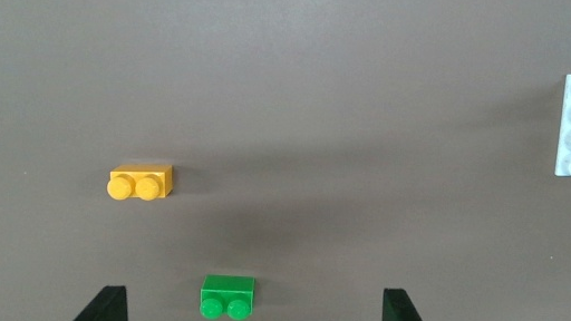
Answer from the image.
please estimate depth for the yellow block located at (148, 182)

Approx. 476 mm.

